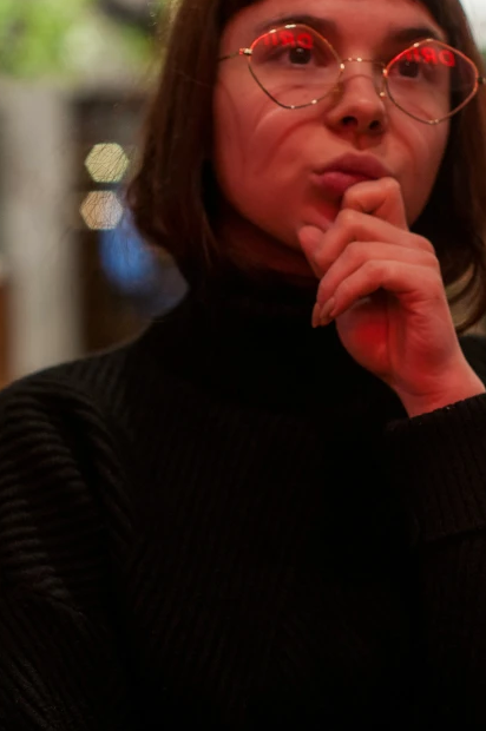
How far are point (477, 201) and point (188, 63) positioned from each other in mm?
318

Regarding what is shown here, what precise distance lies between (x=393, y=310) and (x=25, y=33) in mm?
4386

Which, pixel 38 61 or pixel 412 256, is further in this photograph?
pixel 38 61

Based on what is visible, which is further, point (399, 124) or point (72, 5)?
point (72, 5)

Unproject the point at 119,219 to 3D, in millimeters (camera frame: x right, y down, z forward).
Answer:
(-138, -163, 1273)

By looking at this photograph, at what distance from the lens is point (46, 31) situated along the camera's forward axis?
496cm

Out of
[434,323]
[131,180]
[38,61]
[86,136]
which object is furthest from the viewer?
[38,61]

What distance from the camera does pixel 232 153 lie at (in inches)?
41.3

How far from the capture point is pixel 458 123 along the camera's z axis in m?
1.12

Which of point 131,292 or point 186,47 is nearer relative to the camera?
point 186,47

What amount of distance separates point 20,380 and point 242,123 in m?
0.32

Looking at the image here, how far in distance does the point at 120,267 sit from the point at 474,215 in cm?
59

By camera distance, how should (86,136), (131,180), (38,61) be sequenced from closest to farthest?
(131,180), (86,136), (38,61)

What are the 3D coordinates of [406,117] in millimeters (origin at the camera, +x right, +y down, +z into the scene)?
(146, -221, 1014)

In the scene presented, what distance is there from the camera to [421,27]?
102 centimetres

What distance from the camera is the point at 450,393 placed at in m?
0.97

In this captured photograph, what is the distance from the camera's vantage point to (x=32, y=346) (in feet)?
21.7

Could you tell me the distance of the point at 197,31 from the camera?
3.49 ft

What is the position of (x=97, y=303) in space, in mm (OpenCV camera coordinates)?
(-891, -379, 6953)

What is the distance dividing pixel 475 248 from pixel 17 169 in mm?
5742

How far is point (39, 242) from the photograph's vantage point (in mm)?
6561

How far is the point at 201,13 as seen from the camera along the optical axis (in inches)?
41.7

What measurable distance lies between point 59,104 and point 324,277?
599cm
